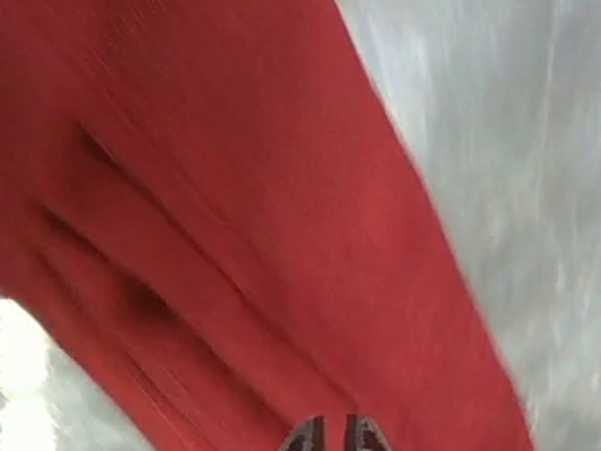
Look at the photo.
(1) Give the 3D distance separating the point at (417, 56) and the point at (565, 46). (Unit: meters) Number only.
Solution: 0.062
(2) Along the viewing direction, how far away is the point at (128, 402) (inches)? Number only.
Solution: 7.3
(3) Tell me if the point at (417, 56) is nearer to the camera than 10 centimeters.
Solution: No.
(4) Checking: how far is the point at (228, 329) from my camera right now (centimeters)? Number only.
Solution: 17.9
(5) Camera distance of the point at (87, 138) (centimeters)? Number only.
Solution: 16.0
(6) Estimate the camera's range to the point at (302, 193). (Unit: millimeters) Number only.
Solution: 184
